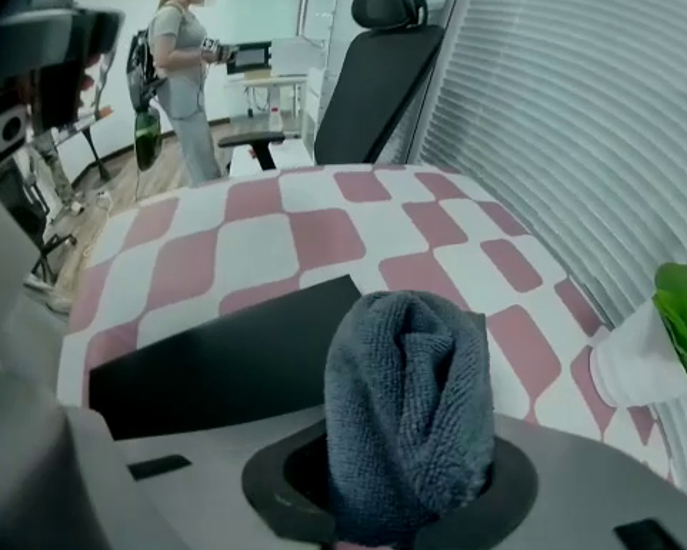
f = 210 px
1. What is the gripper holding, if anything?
The gripper is holding a bunched-up blue-grey cloth.
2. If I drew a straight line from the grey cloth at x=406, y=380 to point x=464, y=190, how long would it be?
About 14.3 inches
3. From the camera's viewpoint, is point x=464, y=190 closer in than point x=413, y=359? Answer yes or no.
No
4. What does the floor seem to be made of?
Wood or wood-look planks
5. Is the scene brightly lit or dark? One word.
Bright
